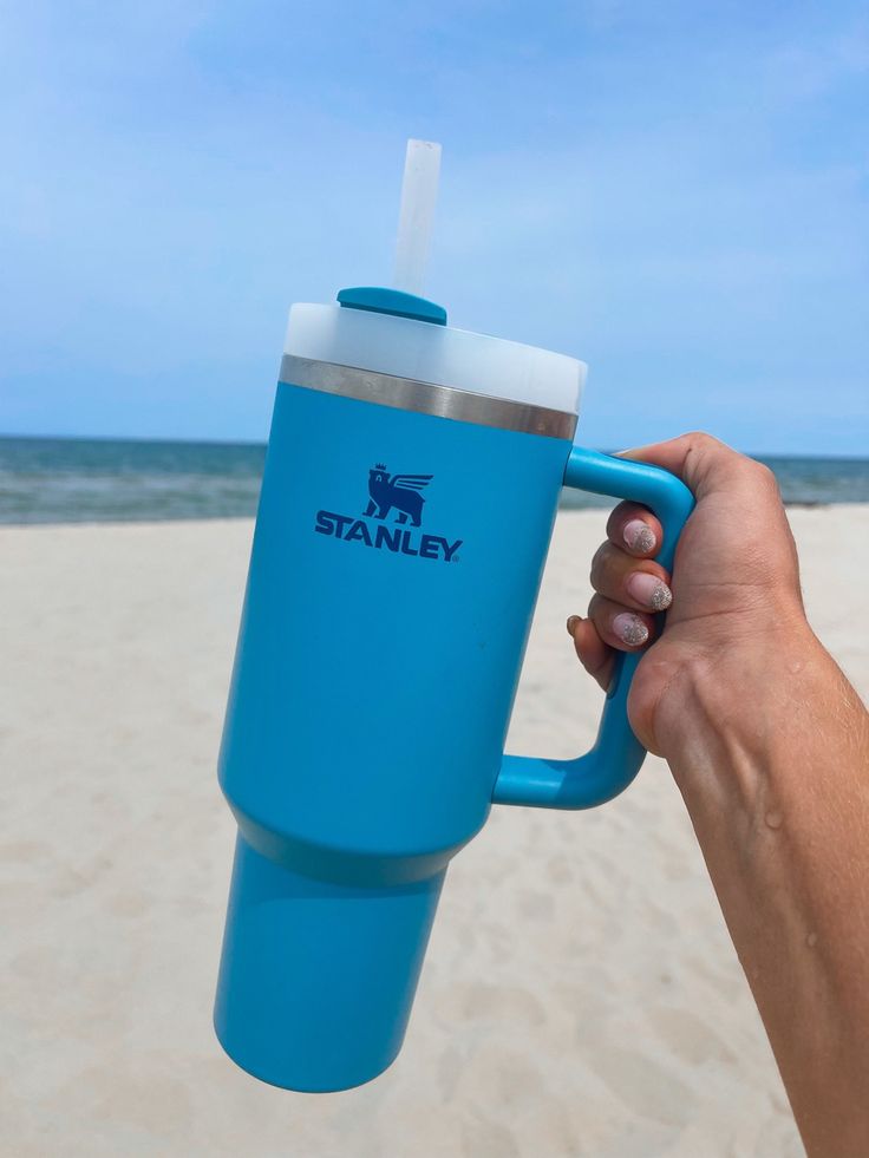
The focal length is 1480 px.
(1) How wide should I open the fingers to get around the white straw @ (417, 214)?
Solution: Approx. 0.012 meters
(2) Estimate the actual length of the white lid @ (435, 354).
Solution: Approx. 0.097 meters
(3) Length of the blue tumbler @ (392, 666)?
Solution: Approx. 0.259 meters
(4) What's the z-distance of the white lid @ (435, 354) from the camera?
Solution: Approx. 0.474 meters
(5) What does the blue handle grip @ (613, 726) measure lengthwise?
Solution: Approx. 0.130 meters
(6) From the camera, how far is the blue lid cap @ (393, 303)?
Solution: Approx. 0.479 meters
